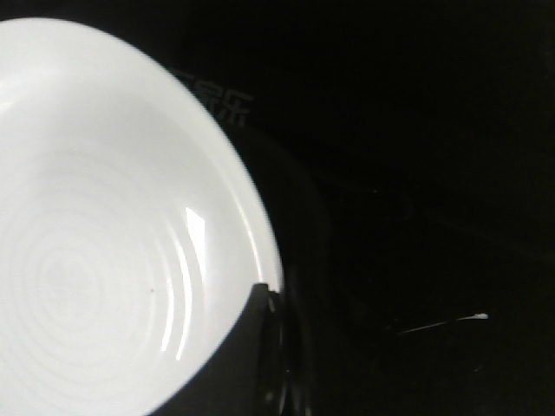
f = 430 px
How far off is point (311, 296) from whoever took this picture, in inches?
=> 3.6 in.
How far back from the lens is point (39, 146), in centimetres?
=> 14.3 cm.
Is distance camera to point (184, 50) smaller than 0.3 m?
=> Yes.
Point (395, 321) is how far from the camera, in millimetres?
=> 178 mm.
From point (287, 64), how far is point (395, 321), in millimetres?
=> 120 mm.
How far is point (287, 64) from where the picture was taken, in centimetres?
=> 19.0 cm.
